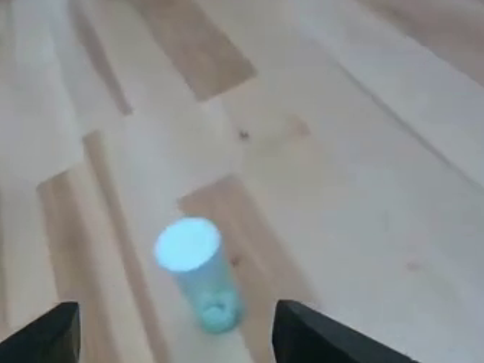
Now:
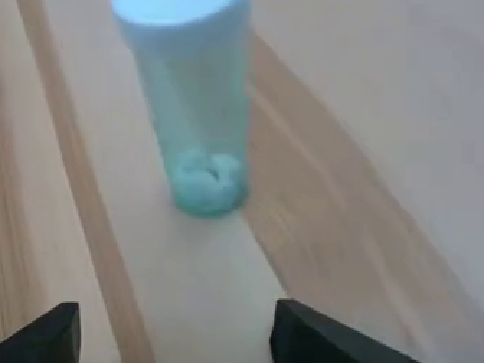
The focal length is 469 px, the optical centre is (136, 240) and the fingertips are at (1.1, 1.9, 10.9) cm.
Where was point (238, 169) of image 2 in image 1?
[234, 301]
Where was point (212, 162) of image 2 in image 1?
[218, 299]
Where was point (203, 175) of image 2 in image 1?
[214, 308]
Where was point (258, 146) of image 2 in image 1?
[248, 283]
